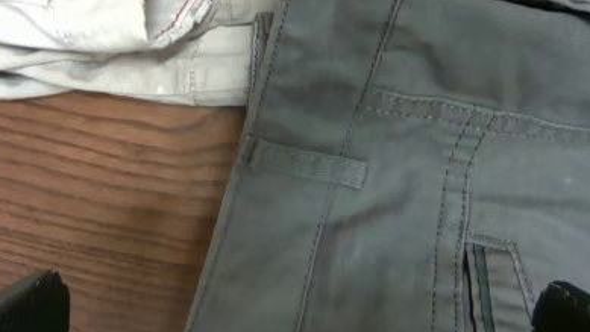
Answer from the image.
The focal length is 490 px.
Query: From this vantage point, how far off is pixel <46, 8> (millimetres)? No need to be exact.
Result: About 185 mm.
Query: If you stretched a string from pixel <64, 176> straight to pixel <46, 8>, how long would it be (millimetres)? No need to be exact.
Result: About 76 mm.
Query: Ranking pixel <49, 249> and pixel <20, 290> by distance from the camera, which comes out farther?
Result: Pixel <49, 249>.
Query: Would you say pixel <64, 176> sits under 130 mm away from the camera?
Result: No.
